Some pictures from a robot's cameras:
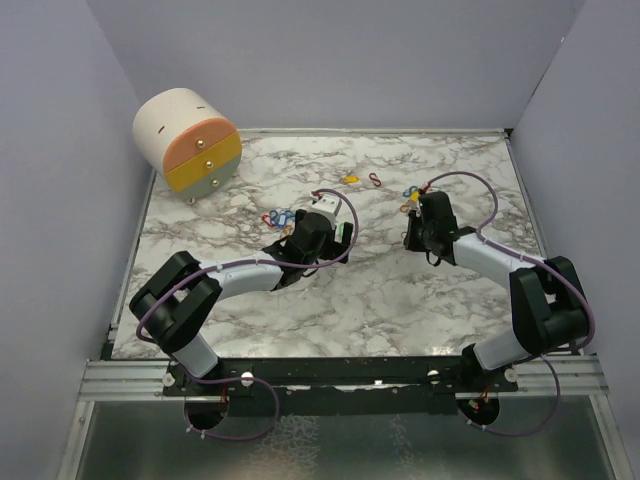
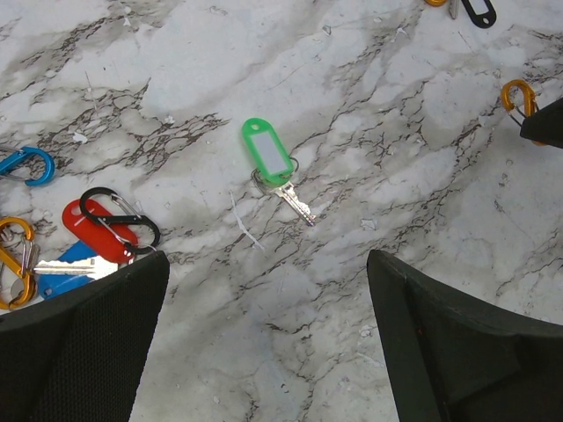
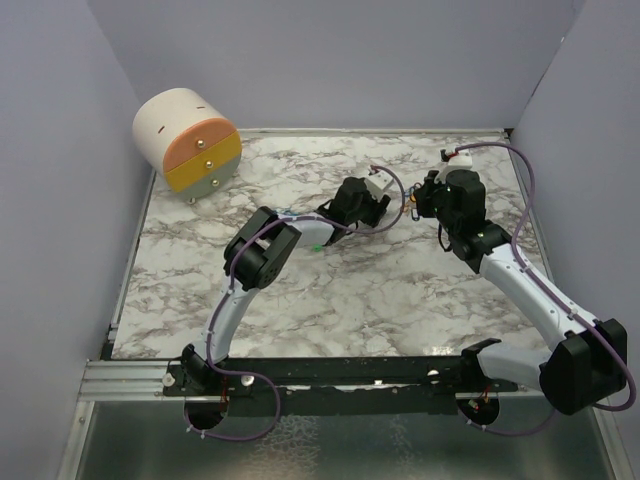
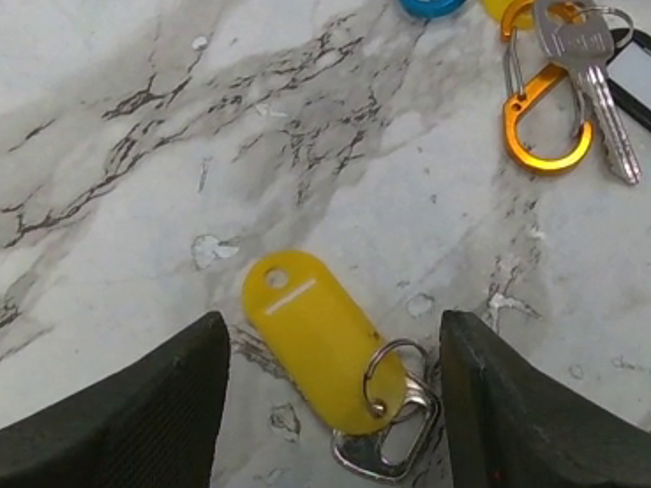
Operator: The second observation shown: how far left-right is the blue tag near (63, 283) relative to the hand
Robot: 0.119 m left to line up with the blue tag near (63, 283).
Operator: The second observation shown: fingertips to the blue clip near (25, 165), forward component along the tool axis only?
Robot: 0.075 m from the fingertips.
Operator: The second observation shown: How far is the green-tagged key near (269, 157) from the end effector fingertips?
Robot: Estimated at 0.091 m.
